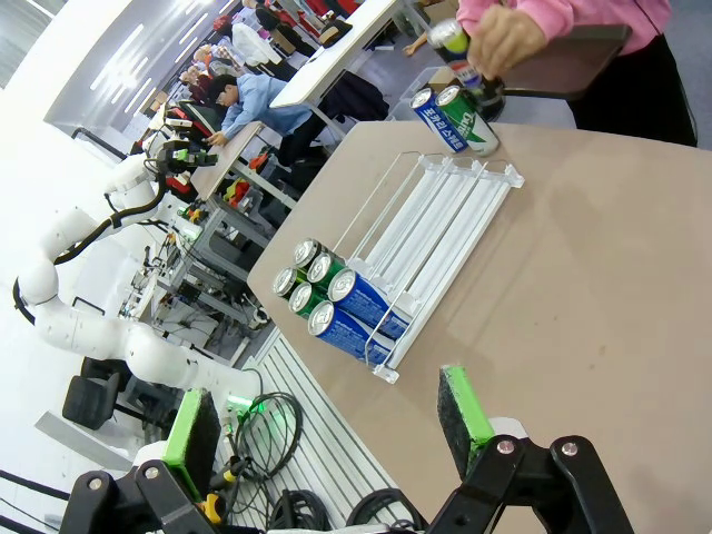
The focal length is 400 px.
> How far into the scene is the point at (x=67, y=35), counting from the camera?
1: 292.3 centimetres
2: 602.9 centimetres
1
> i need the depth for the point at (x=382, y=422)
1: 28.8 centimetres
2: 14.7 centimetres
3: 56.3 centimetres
3
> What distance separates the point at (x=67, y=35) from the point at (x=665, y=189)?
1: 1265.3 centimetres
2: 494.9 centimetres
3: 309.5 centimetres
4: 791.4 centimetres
2
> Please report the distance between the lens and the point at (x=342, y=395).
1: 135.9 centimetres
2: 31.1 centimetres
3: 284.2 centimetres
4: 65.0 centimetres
4
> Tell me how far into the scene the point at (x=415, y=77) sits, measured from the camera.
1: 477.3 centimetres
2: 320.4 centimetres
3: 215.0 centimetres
2
